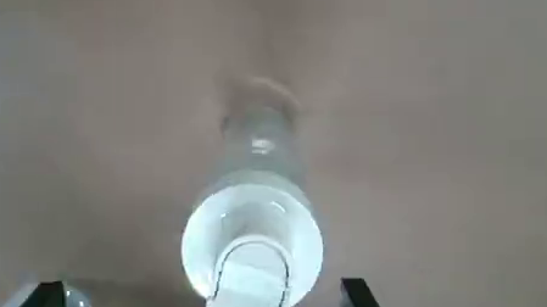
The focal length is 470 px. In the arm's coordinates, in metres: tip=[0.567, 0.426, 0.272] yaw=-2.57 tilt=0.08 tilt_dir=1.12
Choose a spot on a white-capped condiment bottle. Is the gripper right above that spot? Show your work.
White-capped condiment bottle: at (252, 244)
Going straight down, the gripper lands at: (214, 260)
Error right in the picture ≈ 0.014 m
Error up in the picture ≈ 0.007 m
Picture right, in the arm's axes = (cos(yaw), sin(yaw)) = (cos(-2.57), sin(-2.57)) = (-0.841, -0.541)
Picture up, in the arm's axes = (-sin(yaw), cos(yaw)) = (0.541, -0.841)
Move = error right × picture right + error up × picture up = 0.014 × (-0.841, -0.541) + 0.007 × (0.541, -0.841) = (-0.008, -0.013) m
Goal = tip + move = (0.567, 0.426) + (-0.008, -0.013) = (0.559, 0.413) m
Distance to move = √((-0.008)² + (-0.013)²) = 0.015 m
Lined up (within 0.02 m)? 0.015 < 0.02, so yes
